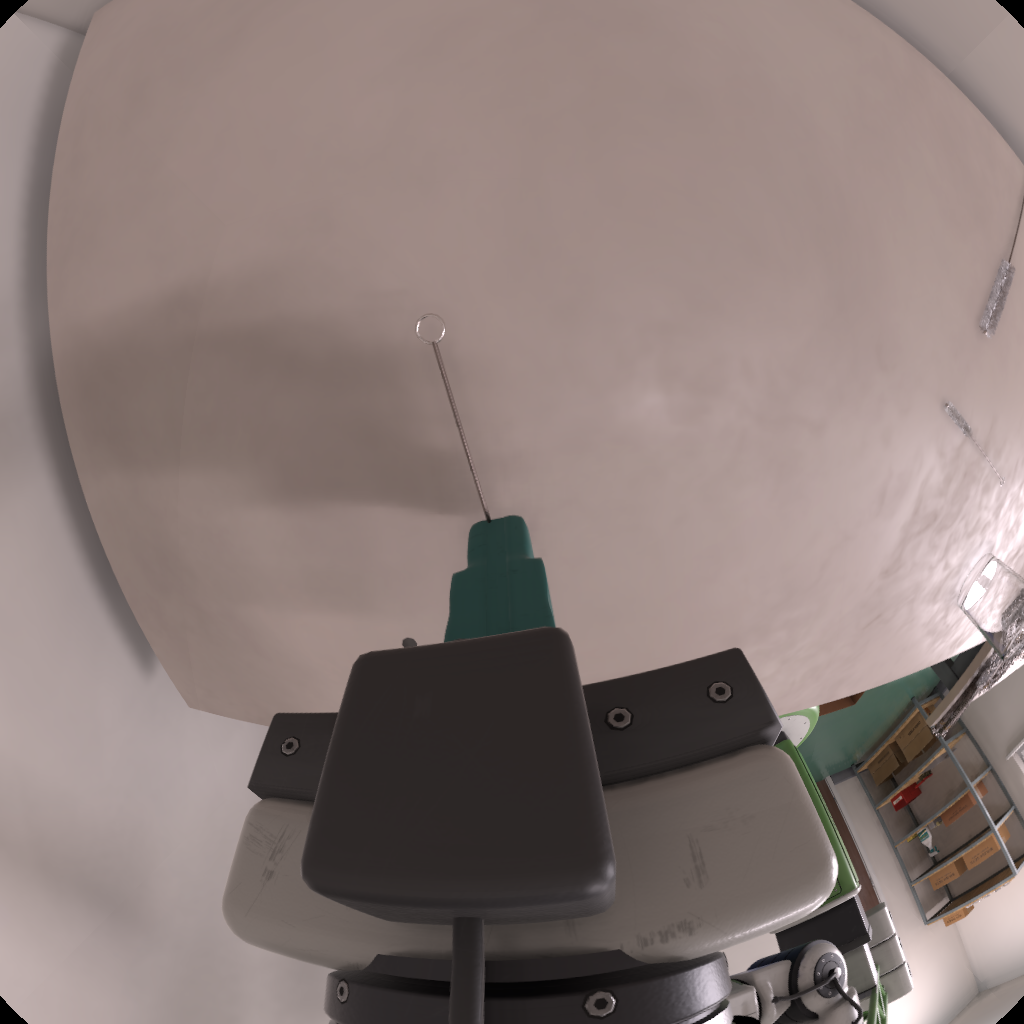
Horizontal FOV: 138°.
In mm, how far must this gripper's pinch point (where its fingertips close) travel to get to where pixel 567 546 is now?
56

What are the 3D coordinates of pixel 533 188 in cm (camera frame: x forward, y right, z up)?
(12.9, 0.8, 12.3)

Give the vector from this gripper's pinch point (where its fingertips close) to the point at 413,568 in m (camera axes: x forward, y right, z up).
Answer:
(0.049, -0.046, -0.014)

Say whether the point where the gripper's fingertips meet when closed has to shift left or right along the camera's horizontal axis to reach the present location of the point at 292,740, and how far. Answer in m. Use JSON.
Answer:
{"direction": "left", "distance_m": 0.039}

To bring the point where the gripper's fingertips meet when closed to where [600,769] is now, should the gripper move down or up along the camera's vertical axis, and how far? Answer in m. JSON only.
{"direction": "down", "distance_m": 0.024}

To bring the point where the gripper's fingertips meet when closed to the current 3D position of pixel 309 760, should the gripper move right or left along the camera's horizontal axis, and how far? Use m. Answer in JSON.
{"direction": "left", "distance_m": 0.034}

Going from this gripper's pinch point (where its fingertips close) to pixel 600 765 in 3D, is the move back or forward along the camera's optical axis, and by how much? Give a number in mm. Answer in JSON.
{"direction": "back", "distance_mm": 103}

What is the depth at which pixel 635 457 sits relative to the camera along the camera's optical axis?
184 millimetres

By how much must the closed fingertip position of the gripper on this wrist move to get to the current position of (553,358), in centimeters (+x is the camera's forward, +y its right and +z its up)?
(0.4, 2.0, 7.5)

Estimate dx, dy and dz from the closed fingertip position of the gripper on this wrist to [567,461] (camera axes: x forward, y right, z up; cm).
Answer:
(2.6, 2.7, 3.6)

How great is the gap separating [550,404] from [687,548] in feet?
0.348

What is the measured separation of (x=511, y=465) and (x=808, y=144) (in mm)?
218

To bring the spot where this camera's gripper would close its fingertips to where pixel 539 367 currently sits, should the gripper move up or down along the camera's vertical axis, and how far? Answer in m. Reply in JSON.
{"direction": "up", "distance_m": 0.072}

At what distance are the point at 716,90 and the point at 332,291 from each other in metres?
0.189

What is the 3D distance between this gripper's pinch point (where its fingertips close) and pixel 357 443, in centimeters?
8.0

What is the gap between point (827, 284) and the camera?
14.3 centimetres

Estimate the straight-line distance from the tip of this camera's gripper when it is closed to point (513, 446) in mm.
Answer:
47

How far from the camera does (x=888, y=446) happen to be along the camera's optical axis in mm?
184

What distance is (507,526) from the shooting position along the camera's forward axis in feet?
0.468

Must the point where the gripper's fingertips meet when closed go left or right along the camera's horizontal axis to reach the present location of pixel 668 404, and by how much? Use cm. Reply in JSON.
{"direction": "right", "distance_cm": 7.1}
